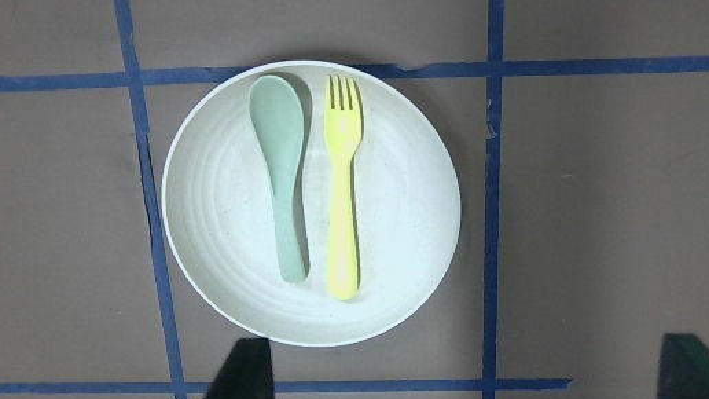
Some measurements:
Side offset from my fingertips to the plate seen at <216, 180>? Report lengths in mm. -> left 157
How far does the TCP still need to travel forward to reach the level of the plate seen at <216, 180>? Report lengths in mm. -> 284
